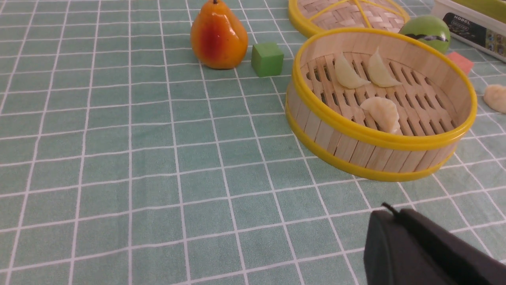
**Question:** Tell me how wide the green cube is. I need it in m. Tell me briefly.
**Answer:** About 0.046 m.

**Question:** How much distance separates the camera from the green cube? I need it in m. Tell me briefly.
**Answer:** Close to 0.490 m.

